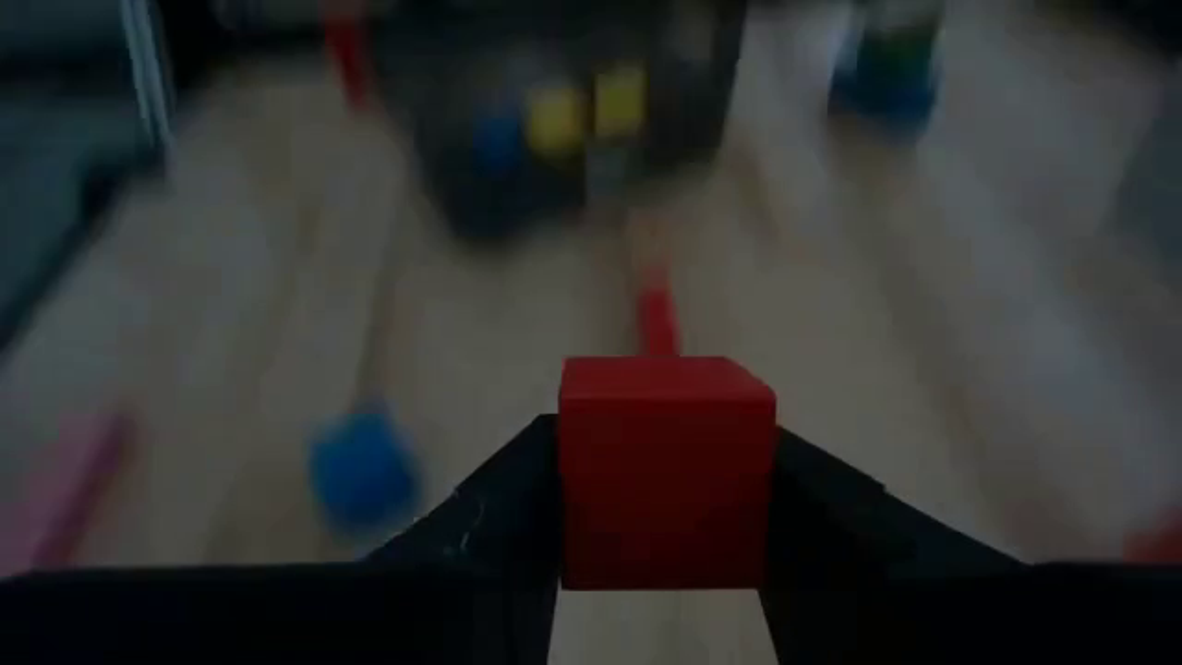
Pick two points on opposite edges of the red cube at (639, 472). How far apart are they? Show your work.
Physical size ≈ 2.8 cm
Edge pixels: (560, 472), (769, 472)
Size in pixels = 769 - 560 = 209 px
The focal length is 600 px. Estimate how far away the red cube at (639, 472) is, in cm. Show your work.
Distance = focal length · physical size / size in pixels = 600 · 2.8 / 209 = 8.0 cm
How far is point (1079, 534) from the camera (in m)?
0.209
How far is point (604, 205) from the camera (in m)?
0.343
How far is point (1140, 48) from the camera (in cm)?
42.8
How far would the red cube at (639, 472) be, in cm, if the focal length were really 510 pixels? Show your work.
Distance = focal length · physical size / size in pixels = 510 · 2.8 / 209 = 6.8 cm
